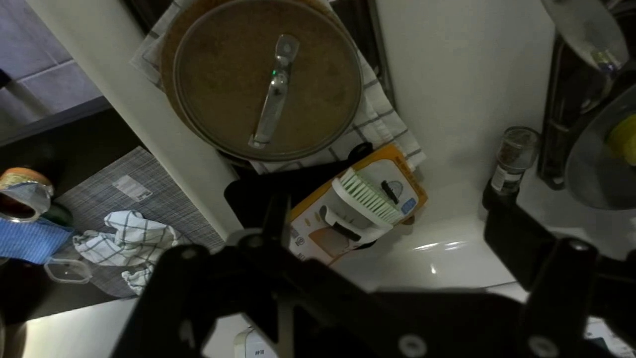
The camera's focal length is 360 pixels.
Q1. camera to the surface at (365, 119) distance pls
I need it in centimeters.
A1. Its depth is about 36.1 cm.

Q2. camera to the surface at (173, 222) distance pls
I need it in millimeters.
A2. Roughly 683 mm.

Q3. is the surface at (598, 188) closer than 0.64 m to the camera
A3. Yep

